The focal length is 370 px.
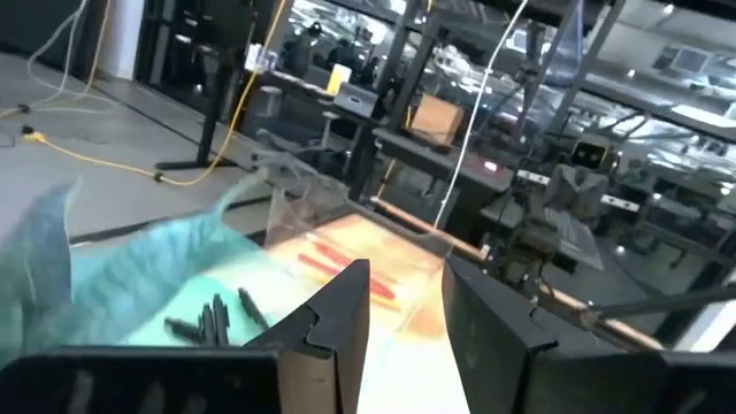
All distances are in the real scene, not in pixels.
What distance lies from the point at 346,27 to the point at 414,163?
2804 millimetres

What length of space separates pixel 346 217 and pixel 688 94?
387.6 cm

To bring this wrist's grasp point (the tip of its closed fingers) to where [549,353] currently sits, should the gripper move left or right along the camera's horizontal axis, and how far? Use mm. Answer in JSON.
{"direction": "right", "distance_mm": 17}

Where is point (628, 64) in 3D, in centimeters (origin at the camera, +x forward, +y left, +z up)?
(337.0, -235.5, 133.3)

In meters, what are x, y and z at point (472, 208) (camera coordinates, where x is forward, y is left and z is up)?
(1.163, -0.315, 0.006)

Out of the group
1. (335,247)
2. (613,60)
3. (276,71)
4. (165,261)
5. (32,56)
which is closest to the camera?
(165,261)

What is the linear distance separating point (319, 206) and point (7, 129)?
2.986 metres

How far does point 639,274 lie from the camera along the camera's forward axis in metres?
3.454

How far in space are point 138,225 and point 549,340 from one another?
7.699 feet

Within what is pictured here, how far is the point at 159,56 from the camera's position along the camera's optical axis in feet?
14.133

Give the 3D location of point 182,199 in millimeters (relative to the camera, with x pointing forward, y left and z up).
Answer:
(2465, 1257, 73)

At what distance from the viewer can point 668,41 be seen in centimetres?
323.7

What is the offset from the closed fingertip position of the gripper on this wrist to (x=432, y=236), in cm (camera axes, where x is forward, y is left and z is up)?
(76.6, -13.5, -4.1)

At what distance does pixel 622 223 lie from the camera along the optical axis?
21.21 inches

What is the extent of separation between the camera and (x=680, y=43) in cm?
321.2

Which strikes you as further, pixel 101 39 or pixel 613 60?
pixel 101 39

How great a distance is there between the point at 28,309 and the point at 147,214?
7.462 ft

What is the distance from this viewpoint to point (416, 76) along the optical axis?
1228mm

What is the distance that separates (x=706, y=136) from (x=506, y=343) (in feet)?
14.206

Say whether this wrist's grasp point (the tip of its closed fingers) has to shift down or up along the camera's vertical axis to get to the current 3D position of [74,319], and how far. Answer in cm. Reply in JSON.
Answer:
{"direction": "down", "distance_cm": 3.4}

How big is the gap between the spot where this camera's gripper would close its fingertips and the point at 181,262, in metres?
0.117

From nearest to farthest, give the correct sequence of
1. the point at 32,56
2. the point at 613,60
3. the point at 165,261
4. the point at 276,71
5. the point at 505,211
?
the point at 165,261
the point at 505,211
the point at 276,71
the point at 613,60
the point at 32,56

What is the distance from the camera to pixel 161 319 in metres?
0.374

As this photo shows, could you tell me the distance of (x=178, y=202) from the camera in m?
2.404

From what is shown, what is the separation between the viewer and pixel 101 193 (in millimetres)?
2167

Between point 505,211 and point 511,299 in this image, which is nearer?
point 511,299

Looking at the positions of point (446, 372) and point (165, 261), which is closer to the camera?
point (165, 261)
